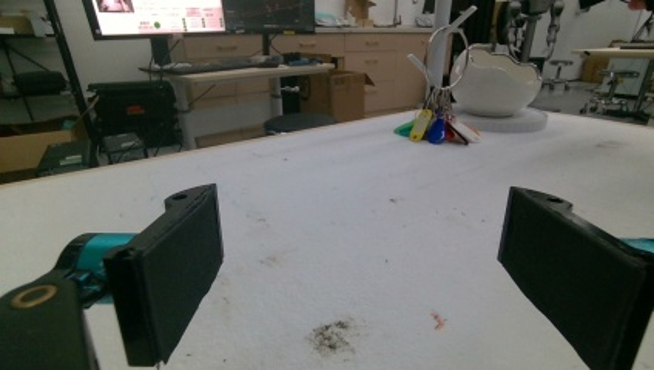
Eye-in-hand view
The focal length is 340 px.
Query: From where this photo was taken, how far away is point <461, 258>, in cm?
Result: 22.9
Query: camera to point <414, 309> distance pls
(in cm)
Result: 18.5
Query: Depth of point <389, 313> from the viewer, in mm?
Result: 182
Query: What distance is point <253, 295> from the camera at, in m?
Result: 0.196
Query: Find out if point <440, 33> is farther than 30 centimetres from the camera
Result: yes
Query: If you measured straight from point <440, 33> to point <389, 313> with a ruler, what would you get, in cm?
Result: 40.1
